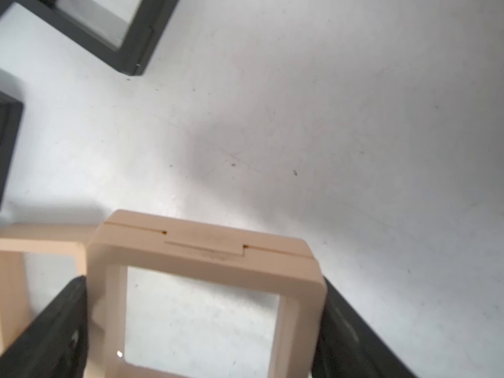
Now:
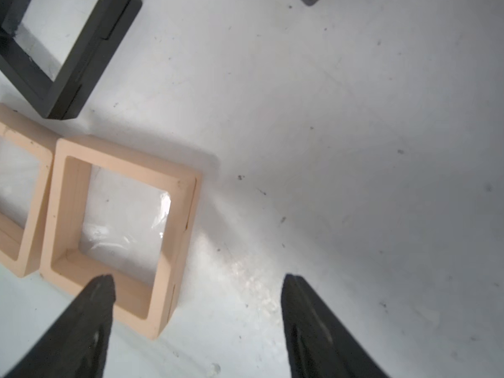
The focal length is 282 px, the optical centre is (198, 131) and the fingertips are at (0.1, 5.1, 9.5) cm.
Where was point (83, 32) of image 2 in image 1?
out of view
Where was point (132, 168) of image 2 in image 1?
[45, 244]
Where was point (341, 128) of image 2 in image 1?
[190, 159]
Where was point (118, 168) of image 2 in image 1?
[35, 248]
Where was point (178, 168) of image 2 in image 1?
[83, 230]
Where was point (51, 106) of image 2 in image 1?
out of view
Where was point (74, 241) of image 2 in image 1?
[25, 318]
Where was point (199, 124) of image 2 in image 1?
[93, 187]
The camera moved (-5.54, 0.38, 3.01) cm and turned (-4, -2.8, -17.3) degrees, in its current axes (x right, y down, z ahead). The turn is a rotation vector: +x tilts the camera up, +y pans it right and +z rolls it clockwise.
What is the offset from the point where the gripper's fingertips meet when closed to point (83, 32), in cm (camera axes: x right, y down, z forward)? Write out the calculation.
Match in image 1: out of view, so can't triangulate
Depth by eye ≈ 12.6 cm
Right of the camera ≈ -5.1 cm
Down from the camera ≈ -4.1 cm
Offset = (right, down, depth) - fingertips = (-5.1, -4.1, 12.6) - (0.1, 5.1, 9.5) = (-5.2, -9.2, 3.1) cm
Between the fingers? no
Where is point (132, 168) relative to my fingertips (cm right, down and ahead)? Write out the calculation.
Match in image 1: (45, 244)
Lens distortion: small
With the camera's turn undone = (45, 244) rotated by (4, 2.8, 17.3) degrees = (43, 174)
Parallax in x = 43 - 132 = -89 px
Pixels from centre = 43 - 198 = -155 px
Depth = (focal length · move right - pixels from centre · move ahead) / parallax = (282 · (-5.54) - (-155) · 3.01) / (-89) = (-1562.28 - (-466.55)) / (-89) = -1095.73 / (-89) = 12.3 cm
Right of the camera = (x - centre x) · depth / focal length = (132 - 198) · 12.3 / 282 = -2.9 cm
Down from the camera = (y - centre y) · depth / focal length = (168 - 131) · 12.3 / 282 = 1.6 cm
Offset = (right, down, depth) - fingertips = (-2.9, 1.6, 12.3) - (0.1, 5.1, 9.5) = (-3.0, -3.5, 2.8) cm
Between the fingers? no
